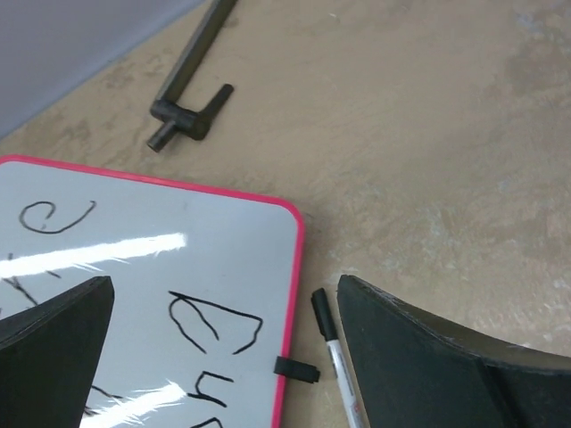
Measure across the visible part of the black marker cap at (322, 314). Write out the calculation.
Actual size ≈ 4.1 cm
Edges: (316, 290), (330, 340)
Size in the image = sqrt((330 - 316)^2 + (340 - 290)^2) = 52 px
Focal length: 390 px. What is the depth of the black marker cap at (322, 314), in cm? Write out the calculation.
Depth = focal length * actual size / size in the image = 390 * 4.1 / 52 = 30.7 cm
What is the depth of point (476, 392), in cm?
6.2
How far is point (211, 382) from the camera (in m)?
0.293
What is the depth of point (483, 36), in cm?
32.1
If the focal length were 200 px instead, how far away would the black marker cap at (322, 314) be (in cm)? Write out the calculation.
Depth = focal length * actual size / size in the image = 200 * 4.1 / 52 = 15.8 cm
